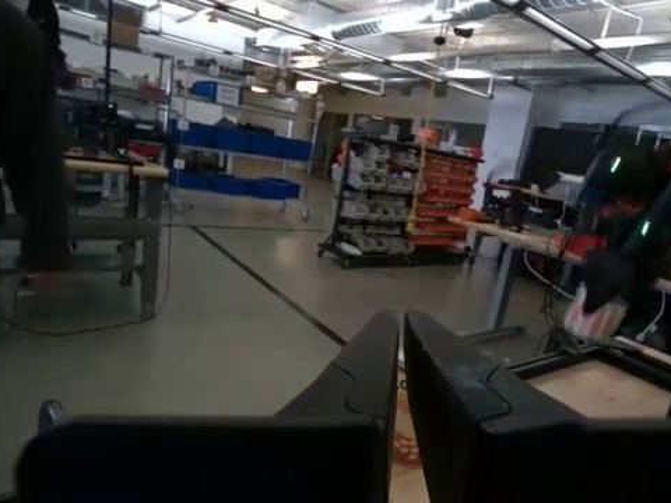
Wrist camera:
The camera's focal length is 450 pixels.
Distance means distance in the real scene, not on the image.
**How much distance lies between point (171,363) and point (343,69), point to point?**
4.23 m

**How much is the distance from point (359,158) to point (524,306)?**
2.07 m

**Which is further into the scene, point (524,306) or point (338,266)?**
point (338,266)

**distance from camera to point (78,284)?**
2.92 m

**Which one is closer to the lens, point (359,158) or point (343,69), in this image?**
point (359,158)

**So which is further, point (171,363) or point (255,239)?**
point (255,239)

